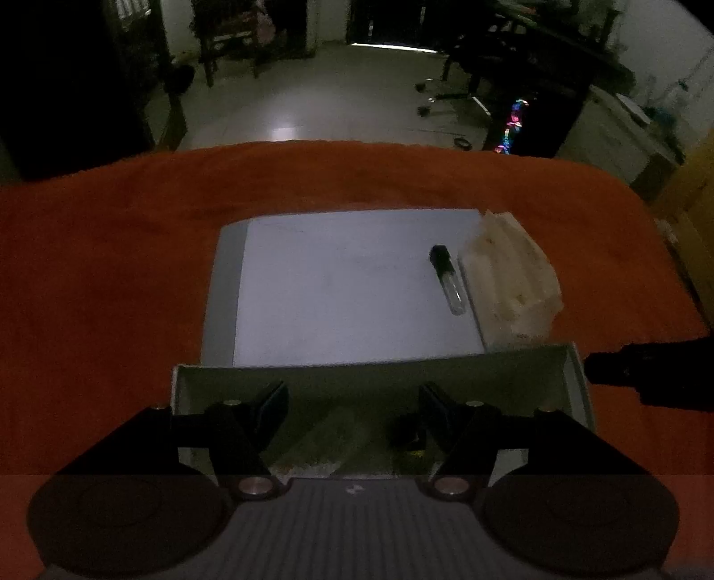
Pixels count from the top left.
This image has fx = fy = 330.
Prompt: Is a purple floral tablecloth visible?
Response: No.

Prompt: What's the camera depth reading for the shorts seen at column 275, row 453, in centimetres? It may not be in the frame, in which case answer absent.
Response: absent

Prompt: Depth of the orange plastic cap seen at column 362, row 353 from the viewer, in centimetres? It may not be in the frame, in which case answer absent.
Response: absent

Prompt: How far would I have to move to get from point column 462, row 334 to the white board seen at column 338, row 285 in a straight line, in centimetres? It may not be in the frame, in which case answer absent.
Response: 16.0 cm.

